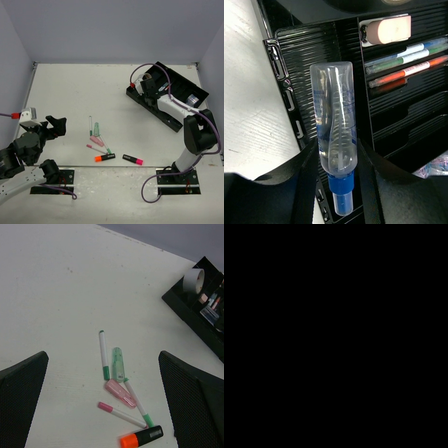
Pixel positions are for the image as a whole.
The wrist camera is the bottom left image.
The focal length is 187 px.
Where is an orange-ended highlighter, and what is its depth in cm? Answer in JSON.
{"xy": [141, 436], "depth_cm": 38.9}
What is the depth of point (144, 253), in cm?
68.1
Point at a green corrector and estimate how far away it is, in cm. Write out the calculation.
Location: (118, 364)
Endpoints: (118, 347), (118, 382)
Size in pixels = 382 - 347 = 35 px
True size: about 8.6 cm
Distance from the camera = focal length * true size / size in pixels = 187 * 8.6 / 35 = 45.9 cm
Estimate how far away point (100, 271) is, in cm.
55.8
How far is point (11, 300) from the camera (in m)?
0.415
